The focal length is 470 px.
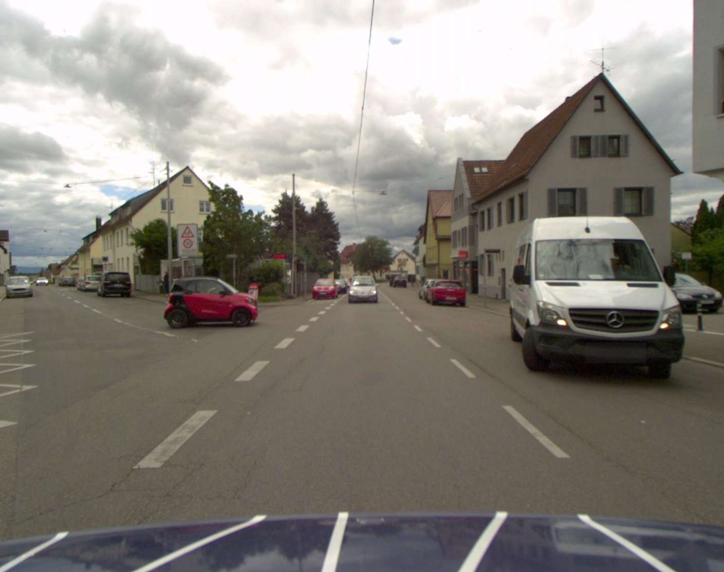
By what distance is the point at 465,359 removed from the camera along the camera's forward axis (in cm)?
921

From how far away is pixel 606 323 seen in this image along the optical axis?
6.36 meters

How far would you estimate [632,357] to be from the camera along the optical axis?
6.42 m

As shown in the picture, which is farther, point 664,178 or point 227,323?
point 664,178

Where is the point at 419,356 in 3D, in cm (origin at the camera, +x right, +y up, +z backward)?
(113, -142, -955)

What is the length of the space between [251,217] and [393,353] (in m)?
22.2

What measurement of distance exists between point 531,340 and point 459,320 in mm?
10222

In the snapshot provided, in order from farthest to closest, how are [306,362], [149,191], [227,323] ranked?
[149,191] > [227,323] > [306,362]

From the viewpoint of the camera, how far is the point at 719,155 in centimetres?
1068

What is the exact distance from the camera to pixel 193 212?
4661 centimetres

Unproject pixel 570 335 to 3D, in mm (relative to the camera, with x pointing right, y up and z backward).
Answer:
(2808, -667, -6488)

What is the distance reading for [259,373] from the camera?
315 inches

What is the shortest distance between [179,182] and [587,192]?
36972 mm

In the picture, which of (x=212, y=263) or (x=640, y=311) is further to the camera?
(x=212, y=263)

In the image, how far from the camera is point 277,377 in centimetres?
758

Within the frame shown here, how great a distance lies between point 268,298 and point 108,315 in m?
9.92

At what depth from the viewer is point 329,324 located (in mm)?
15528

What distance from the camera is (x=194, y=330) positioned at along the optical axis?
45.9ft

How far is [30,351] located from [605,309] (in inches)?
475

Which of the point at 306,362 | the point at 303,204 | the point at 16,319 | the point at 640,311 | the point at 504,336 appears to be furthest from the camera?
the point at 303,204

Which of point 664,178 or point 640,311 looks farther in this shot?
point 664,178

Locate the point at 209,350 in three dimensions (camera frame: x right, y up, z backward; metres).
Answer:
(-3.49, -1.45, -10.50)

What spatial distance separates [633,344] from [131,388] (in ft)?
23.8
